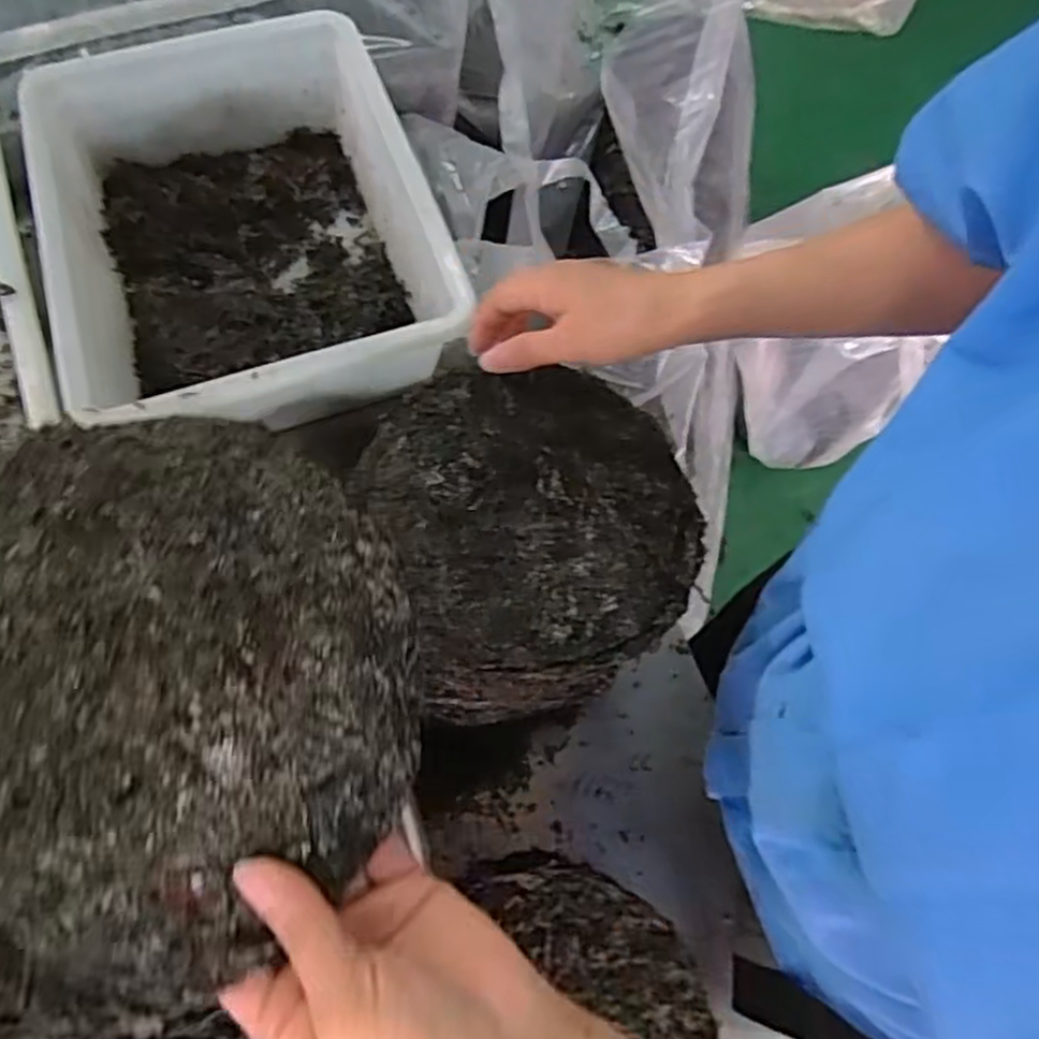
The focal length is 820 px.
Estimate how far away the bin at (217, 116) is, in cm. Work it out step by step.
Edge pixels: (42, 290), (442, 214)
Real size ≈ 32.8 cm
Apparent size = √((442 - 42)² + (290 - 214)²) = 407 px
Depth = focal length · real size / apparent size = 820 · 32.8 / 407 = 66.1 cm
